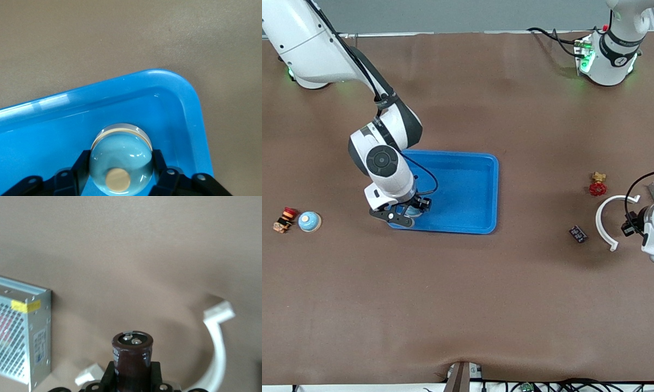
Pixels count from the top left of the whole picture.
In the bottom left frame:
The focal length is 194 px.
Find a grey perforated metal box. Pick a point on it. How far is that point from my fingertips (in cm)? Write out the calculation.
Where the fingertips would meet: pixel (133, 379), depth ≈ 16.4 cm
Grey perforated metal box: pixel (15, 327), depth ≈ 20.9 cm
Ahead = object depth - fingertip depth = 20.9 - 16.4 = 4.5 cm
Right of the fingertips ≈ -13.2 cm
Down from the fingertips ≈ -4.0 cm
Distance = √(ahead² + right² + down²) = √(4.5² + (-13.2)² + (-4.0)²) = 14.5 cm
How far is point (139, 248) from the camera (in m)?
0.190
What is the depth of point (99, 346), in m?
0.240
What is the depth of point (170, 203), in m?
0.172
